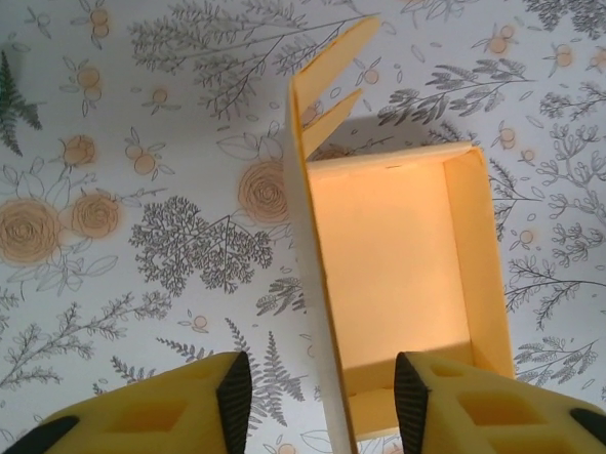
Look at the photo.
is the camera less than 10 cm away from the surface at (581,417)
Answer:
Yes
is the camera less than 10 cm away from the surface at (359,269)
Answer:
No
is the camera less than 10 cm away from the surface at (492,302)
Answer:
No
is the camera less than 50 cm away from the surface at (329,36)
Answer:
Yes
